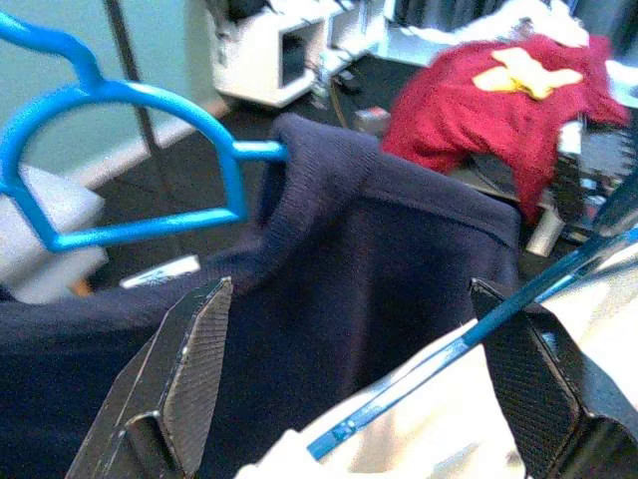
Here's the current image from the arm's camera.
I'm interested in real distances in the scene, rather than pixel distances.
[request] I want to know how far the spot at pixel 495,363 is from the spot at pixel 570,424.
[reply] 0.028 metres
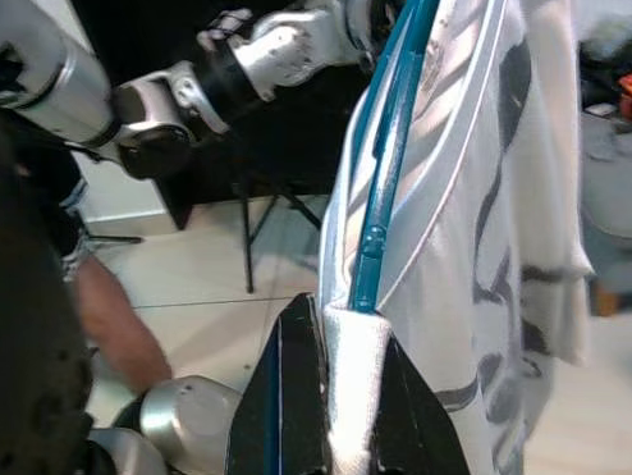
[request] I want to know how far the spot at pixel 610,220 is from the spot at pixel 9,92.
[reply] 0.905 metres
